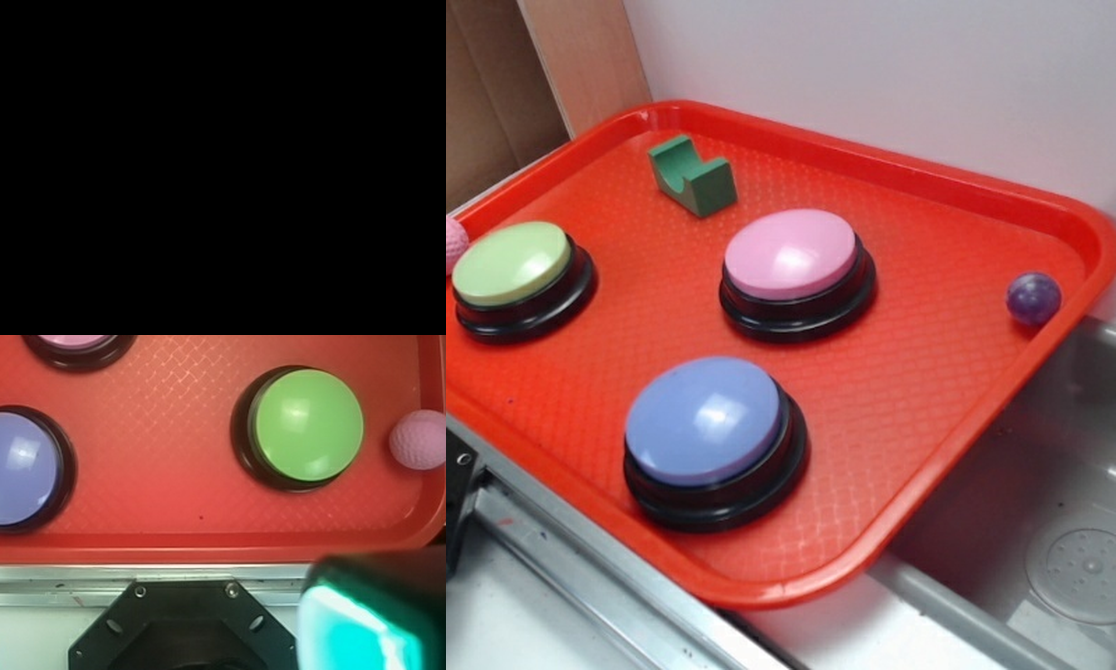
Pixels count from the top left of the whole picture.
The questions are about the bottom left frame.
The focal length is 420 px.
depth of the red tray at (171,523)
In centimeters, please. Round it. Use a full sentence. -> The camera's distance to the red tray at (171,523) comes out to 30 centimetres.
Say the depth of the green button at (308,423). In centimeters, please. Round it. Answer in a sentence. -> By my estimate, the green button at (308,423) is 28 centimetres from the camera.
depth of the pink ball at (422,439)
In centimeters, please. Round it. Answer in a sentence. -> Relative to the camera, the pink ball at (422,439) sits at a depth of 29 centimetres.
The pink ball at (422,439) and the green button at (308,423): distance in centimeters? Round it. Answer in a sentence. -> The 3D distance between the pink ball at (422,439) and the green button at (308,423) comes to 8 centimetres.
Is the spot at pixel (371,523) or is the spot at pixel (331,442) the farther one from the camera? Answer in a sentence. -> From the camera's viewpoint, the farther of the spot at pixel (371,523) and the spot at pixel (331,442) is the spot at pixel (371,523).
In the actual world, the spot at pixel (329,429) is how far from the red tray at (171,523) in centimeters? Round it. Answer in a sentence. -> The red tray at (171,523) lies at a distance from the spot at pixel (329,429) of about 12 centimetres.
